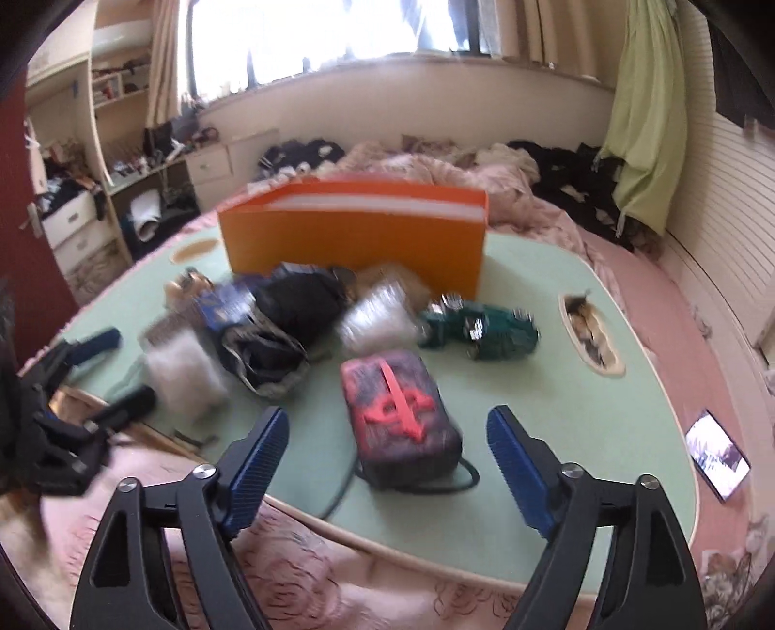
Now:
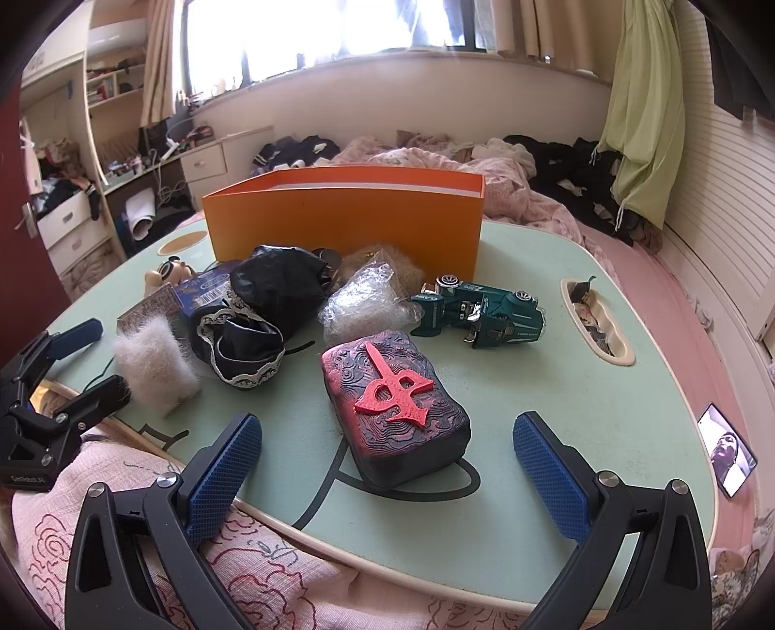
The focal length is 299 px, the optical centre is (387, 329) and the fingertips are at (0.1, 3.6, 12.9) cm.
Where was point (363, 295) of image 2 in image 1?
[378, 316]
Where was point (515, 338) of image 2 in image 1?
[513, 351]
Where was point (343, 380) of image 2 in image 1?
[359, 393]
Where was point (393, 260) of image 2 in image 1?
[403, 280]
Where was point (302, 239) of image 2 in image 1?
[315, 252]
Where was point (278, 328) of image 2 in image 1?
[301, 344]
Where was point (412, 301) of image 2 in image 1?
[421, 320]
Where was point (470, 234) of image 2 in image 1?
[473, 252]
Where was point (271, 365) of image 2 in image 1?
[297, 378]
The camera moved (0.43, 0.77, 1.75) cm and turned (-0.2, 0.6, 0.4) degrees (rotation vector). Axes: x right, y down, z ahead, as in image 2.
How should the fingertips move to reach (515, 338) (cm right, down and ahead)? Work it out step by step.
Same point in image 1: (513, 351)
Lens distortion: too large to triangulate
Estimated depth ≈ 14.6 cm
Right of the camera ≈ 6.6 cm
Down from the camera ≈ 0.4 cm
Offset = (right, down, depth) − fingertips = (6.6, 0.4, 14.6) − (0.1, 3.6, 12.9) = (6.5, -3.2, 1.7) cm
Would closing now pinch that exact spot? no
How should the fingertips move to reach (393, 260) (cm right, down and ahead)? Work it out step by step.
Same point in image 1: (403, 280)
Lens distortion: small
Corrected for the turn = (403, 280) rotated by (0.2, -0.6, -0.4) degrees = (400, 279)
Disparity in y = 279 − 260 = 19 px
Pixels from centre = 279 − 329 = -50 px
Depth = (focal length × move down − pixels from centre × move ahead) ÷ disparity = (299 × 0.77 − (-50) × 1.75) ÷ 19 = (230.23 − (-87.5)) ÷ 19 = 317.73 ÷ 19 = 16.7 cm
Right of the camera = (x − centre x) × depth ÷ focal length = (393 − 387) × 16.7 ÷ 299 = 0.3 cm
Down from the camera = (y − centre y) × depth ÷ focal length = (260 − 329) × 16.7 ÷ 299 = -3.9 cm
Offset = (right, down, depth) − fingertips = (0.3, -3.9, 16.7) − (0.1, 3.6, 12.9) = (0.2, -7.5, 3.8) cm
Would closing now pinch that exact spot? no
